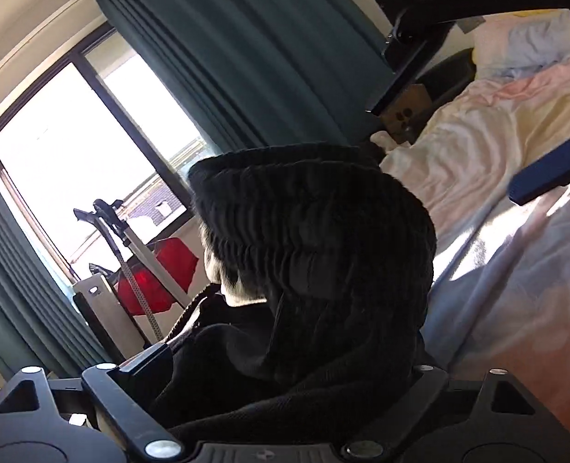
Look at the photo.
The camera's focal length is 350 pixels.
Q1. Kindly provide the distance between the spot at pixel (11,67) and the spot at pixel (315,5).
(A) 3.08 m (B) 1.87 m
A1. B

Q2. Depth reading at the spot at pixel (176,157)?
(A) 0.19 m (B) 0.40 m (C) 0.85 m (D) 1.81 m
A2. D

Q3. Given 1 m, is the spot at pixel (307,10) nearer the camera than that?
(A) No (B) Yes
A3. A

Q4. depth of the spot at pixel (32,34)
(A) 1.39 m (B) 2.65 m
A4. A

Q5. Roughly how far is the spot at pixel (93,352) from the spot at pixel (307,10) in the actual scene?
(A) 1.04 m (B) 2.23 m
A5. B

Q6. Is the spot at pixel (315,5) at less than 0.7 m from the camera?
(A) Yes (B) No
A6. B

Q7. How far is the spot at pixel (24,300) to the spot at pixel (176,157)?
(A) 2.10 m (B) 1.19 m
A7. B

